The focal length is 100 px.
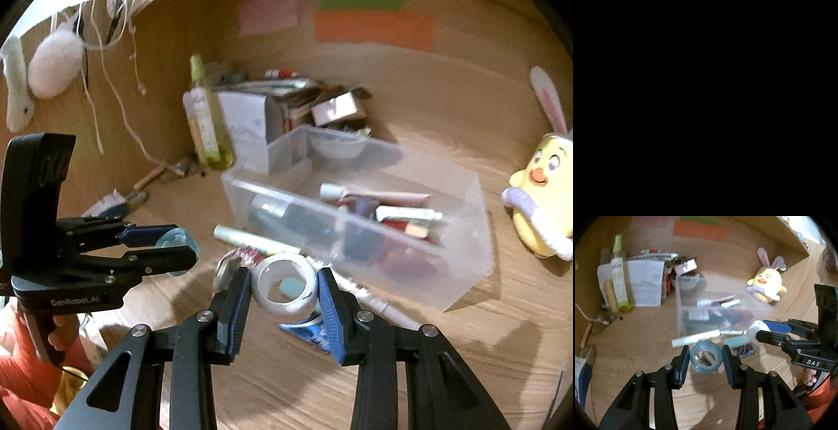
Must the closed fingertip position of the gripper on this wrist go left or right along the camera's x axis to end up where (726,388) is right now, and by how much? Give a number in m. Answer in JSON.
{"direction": "right", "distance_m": 0.035}

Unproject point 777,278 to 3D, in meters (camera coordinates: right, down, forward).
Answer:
(0.328, -0.201, 0.347)

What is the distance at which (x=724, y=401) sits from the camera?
0.429ft

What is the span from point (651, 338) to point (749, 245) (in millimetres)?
528

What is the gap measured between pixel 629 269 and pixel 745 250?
46.6cm

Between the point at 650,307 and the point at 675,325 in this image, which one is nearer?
the point at 675,325

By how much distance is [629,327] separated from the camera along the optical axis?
0.196m

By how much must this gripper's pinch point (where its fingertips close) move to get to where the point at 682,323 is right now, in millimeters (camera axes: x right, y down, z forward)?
(-45, -33, 57)

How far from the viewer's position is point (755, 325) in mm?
152

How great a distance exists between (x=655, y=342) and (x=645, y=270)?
0.177 meters

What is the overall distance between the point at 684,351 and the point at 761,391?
19.5cm

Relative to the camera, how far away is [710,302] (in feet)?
0.952

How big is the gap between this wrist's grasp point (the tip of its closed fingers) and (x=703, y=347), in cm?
1.4

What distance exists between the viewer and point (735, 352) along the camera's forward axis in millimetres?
206

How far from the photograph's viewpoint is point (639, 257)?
0.193 m

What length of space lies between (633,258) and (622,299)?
0.122 m

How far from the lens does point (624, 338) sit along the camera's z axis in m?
0.173

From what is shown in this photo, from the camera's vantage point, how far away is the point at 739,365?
83mm

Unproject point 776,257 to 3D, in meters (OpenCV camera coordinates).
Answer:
(0.367, -0.340, 0.351)

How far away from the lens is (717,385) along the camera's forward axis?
151mm

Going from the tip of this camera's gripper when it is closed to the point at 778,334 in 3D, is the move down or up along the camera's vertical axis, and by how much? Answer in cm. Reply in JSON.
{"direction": "up", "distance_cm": 1.8}

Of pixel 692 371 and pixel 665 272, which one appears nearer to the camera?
pixel 692 371

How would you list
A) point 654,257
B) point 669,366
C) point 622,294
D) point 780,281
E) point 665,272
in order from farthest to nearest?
1. point 780,281
2. point 665,272
3. point 654,257
4. point 622,294
5. point 669,366

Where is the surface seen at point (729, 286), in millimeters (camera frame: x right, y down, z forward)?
(82, -129, 336)

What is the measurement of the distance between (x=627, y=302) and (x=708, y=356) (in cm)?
24.8

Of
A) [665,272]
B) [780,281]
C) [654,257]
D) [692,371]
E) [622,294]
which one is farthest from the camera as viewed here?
[780,281]

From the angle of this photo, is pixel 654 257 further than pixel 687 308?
Yes
